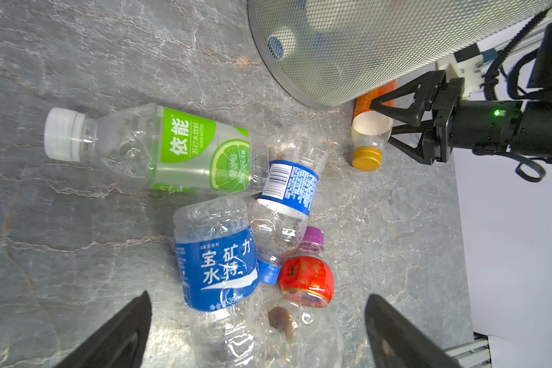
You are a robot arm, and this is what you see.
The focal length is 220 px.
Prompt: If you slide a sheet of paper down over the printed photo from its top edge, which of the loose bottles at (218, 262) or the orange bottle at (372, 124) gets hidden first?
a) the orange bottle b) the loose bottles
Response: a

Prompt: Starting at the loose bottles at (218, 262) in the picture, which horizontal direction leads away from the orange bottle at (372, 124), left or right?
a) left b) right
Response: a

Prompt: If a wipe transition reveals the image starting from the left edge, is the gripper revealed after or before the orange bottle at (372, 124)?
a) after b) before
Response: b

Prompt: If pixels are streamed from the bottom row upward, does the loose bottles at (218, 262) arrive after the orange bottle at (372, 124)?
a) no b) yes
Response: a

